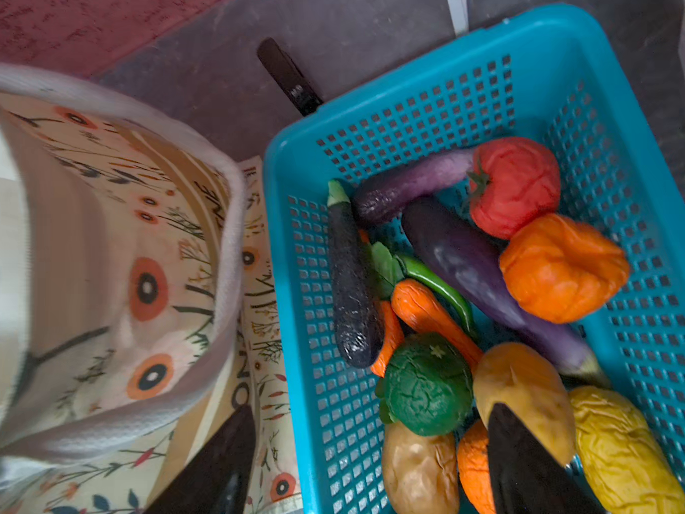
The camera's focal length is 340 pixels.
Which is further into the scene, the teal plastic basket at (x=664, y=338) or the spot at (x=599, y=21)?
The spot at (x=599, y=21)

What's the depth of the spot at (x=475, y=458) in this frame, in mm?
About 245 millimetres

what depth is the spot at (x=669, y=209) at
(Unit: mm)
About 169 millimetres

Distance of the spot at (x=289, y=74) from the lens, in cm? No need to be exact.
About 39 centimetres

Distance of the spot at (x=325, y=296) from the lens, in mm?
About 302 millimetres

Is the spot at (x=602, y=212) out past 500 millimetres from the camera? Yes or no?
No

